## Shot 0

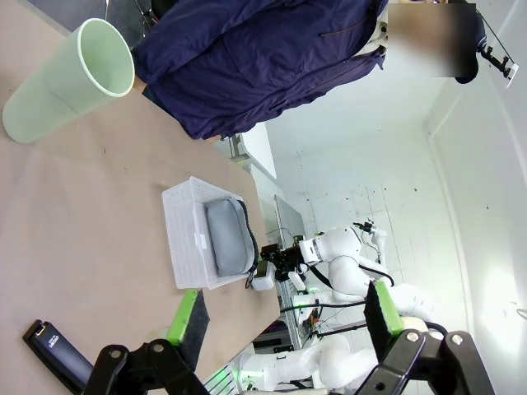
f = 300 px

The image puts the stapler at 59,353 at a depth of 0.22 metres.
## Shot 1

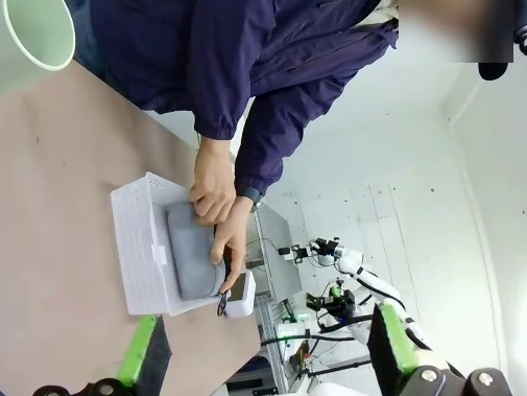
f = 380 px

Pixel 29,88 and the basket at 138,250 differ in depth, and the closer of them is pixel 29,88.
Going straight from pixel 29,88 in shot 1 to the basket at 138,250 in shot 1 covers 0.28 metres.
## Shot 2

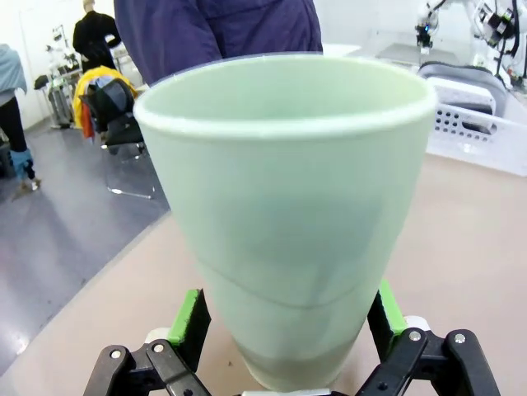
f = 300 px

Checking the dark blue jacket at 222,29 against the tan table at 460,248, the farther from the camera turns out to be the dark blue jacket.
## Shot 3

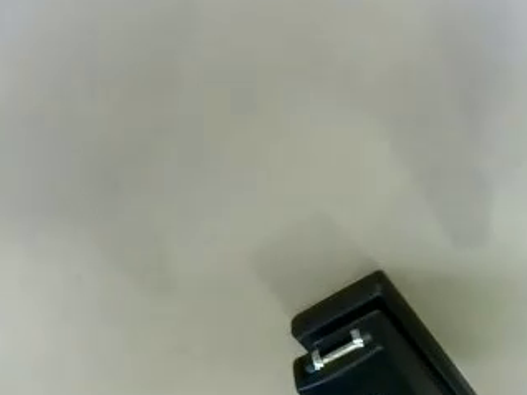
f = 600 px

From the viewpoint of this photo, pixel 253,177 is 0.16 metres away.
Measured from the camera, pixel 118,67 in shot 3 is 0.15 metres away.
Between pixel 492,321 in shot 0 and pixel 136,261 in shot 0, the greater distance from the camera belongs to pixel 492,321 in shot 0.
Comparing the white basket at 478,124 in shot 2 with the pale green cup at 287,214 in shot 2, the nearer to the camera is the pale green cup.
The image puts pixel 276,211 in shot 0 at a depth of 2.10 metres.
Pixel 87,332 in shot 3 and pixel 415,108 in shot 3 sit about 0.13 metres from each other.
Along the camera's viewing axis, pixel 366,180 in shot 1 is 3.64 metres out.
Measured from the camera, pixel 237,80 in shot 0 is 0.64 metres away.
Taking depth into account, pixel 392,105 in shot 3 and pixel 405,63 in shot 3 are 0.01 metres apart.
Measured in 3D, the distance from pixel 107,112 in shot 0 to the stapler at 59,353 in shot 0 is 0.39 metres.
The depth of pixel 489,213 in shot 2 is 0.26 metres.
